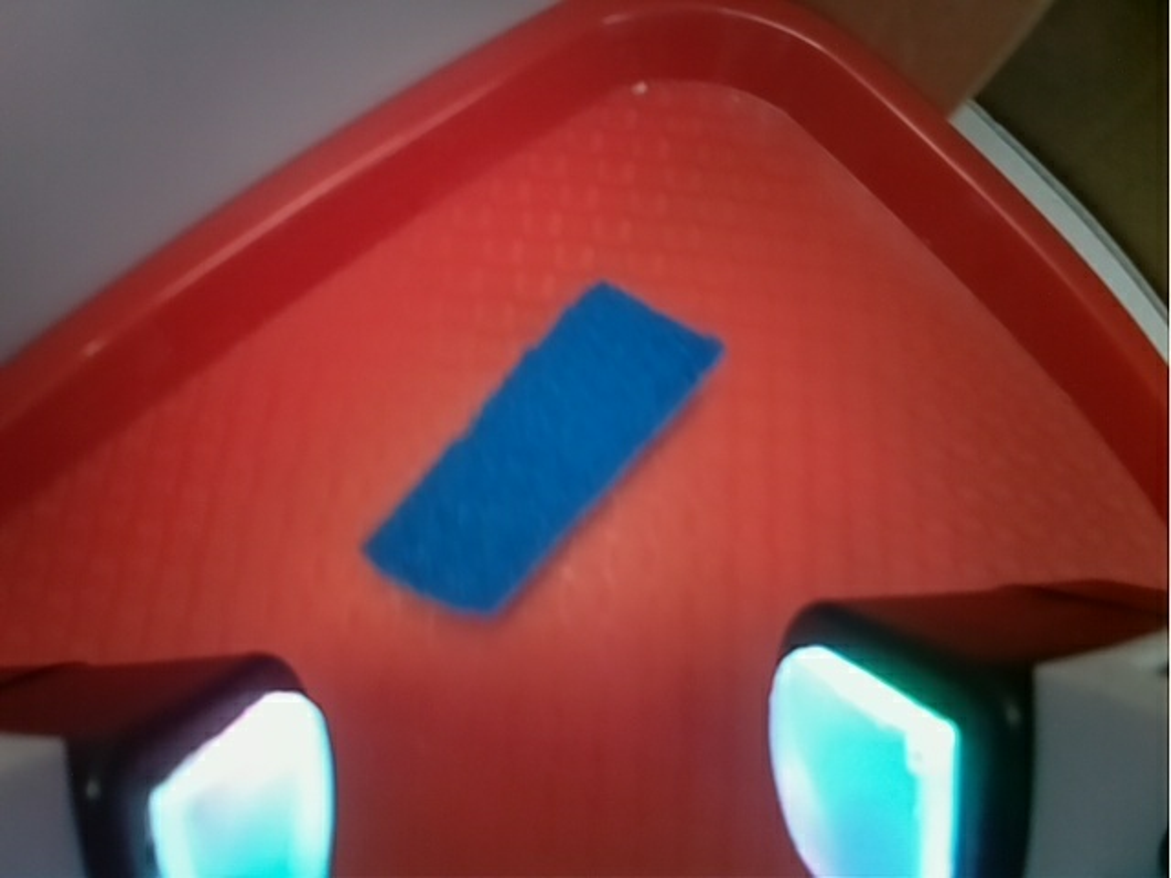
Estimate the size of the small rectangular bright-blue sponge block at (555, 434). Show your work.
Real span ~ 7.2 cm
Edge pixels: (417, 593), (661, 315)
Span in pixels = sqrt((661 - 417)**2 + (593 - 315)**2) = 370 px
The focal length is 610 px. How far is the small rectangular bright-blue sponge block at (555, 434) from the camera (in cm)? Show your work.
Distance from the camera = focal length * real span / span in pixels = 610 * 7.2 / 370 = 11.9 cm
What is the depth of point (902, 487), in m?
0.13
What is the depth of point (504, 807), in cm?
11.3
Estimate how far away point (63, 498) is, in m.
0.12
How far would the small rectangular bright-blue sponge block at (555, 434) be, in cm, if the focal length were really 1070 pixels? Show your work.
Distance from the camera = focal length * real span / span in pixels = 1070 * 7.2 / 370 = 20.8 cm
